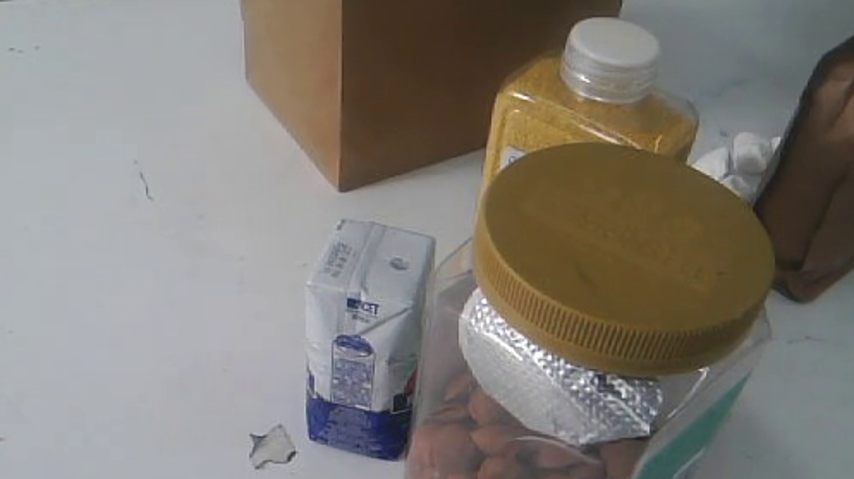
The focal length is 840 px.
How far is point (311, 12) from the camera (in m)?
0.453
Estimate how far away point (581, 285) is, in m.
0.246
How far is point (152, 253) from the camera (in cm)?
46.8
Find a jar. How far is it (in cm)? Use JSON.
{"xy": [603, 359], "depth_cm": 24.4}
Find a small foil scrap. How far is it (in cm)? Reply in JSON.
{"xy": [268, 445], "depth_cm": 38.4}
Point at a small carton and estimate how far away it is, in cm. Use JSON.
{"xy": [366, 333], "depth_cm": 32.7}
